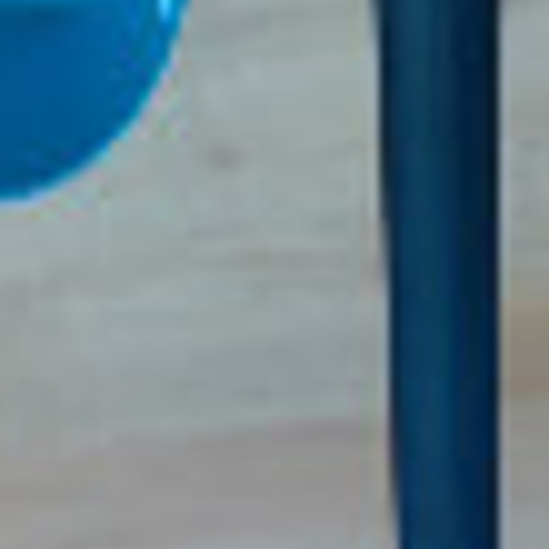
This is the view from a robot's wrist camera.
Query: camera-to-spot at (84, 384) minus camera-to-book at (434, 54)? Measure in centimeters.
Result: 21.6
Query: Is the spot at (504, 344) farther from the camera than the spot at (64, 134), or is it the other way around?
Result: spot at (504, 344)
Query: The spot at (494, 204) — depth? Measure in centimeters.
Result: 18.8
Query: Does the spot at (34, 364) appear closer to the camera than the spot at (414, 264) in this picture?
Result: no
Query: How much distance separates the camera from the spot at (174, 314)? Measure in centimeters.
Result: 37.4
